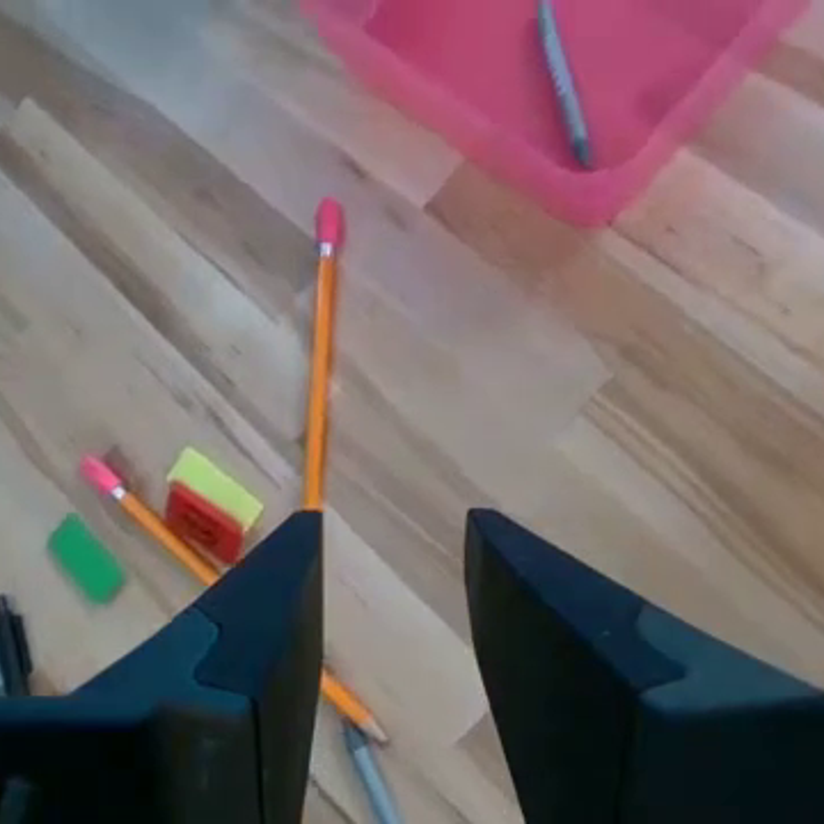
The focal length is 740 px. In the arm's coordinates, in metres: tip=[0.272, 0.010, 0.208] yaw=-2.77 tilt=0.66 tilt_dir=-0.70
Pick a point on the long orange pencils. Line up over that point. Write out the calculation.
Long orange pencils: at (319, 365)
Spot straight below the gripper: (544, 565)
Offset right in the picture ≈ -0.097 m
Offset up in the picture ≈ 0.093 m
Picture right, in the arm's axes = (cos(yaw), sin(yaw)) = (cos(-2.77), sin(-2.77)) = (-0.932, -0.363)
Picture up, in the arm's axes = (-sin(yaw), cos(yaw)) = (0.363, -0.932)
Move = offset right · picture right + offset up · picture up = -0.097 · (-0.932, -0.363) + 0.093 · (0.363, -0.932) = (0.124, -0.051) m
Target = tip + move = (0.272, 0.010) + (0.124, -0.051) = (0.396, -0.041) m
Length of the move = √(0.124² + (-0.051)²) = 0.134 m
Lined up to begin with (within 0.02 m)? 0.134 ≥ 0.02, so no
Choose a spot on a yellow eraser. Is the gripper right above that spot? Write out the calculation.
Yellow eraser: at (214, 490)
Spot straight below the gripper: (544, 565)
Offset right in the picture ≈ -0.151 m
Offset up in the picture ≈ 0.035 m
Picture right, in the arm's axes = (cos(yaw), sin(yaw)) = (cos(-2.77), sin(-2.77)) = (-0.932, -0.363)
Picture up, in the arm's axes = (-sin(yaw), cos(yaw)) = (0.363, -0.932)
Move = offset right · picture right + offset up · picture up = -0.151 · (-0.932, -0.363) + 0.035 · (0.363, -0.932) = (0.153, 0.022) m
Target = tip + move = (0.272, 0.010) + (0.153, 0.022) = (0.425, 0.032) m
Length of the move = √(0.153² + 0.022²) = 0.155 m
Lined up (within 0.02 m)? 0.155 ≥ 0.02, so no
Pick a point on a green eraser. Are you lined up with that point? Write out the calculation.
Green eraser: at (83, 561)
Spot straight below the gripper: (544, 565)
Offset right in the picture ≈ -0.223 m
Offset up in the picture ≈ 0.001 m
Picture right, in the arm's axes = (cos(yaw), sin(yaw)) = (cos(-2.77), sin(-2.77)) = (-0.932, -0.363)
Picture up, in the arm's axes = (-sin(yaw), cos(yaw)) = (0.363, -0.932)
Move = offset right · picture right + offset up · picture up = -0.223 · (-0.932, -0.363) + 0.001 · (0.363, -0.932) = (0.208, 0.080) m
Target = tip + move = (0.272, 0.010) + (0.208, 0.080) = (0.480, 0.090) m
Length of the move = √(0.208² + 0.080²) = 0.223 m
Lined up (within 0.02 m)? 0.223 ≥ 0.02, so no
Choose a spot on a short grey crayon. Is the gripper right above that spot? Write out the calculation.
Short grey crayon: at (561, 74)
Spot straight below the gripper: (544, 565)
Offset right in the picture ≈ 0.021 m
Offset up in the picture ≈ 0.221 m
Picture right, in the arm's axes = (cos(yaw), sin(yaw)) = (cos(-2.77), sin(-2.77)) = (-0.932, -0.363)
Picture up, in the arm's axes = (-sin(yaw), cos(yaw)) = (0.363, -0.932)
Move = offset right · picture right + offset up · picture up = 0.021 · (-0.932, -0.363) + 0.221 · (0.363, -0.932) = (0.061, -0.214) m
Target = tip + move = (0.272, 0.010) + (0.061, -0.214) = (0.333, -0.204) m
Length of the move = √(0.061² + (-0.214)²) = 0.223 m
Lined up (within 0.02 m)? 0.223 ≥ 0.02, so no
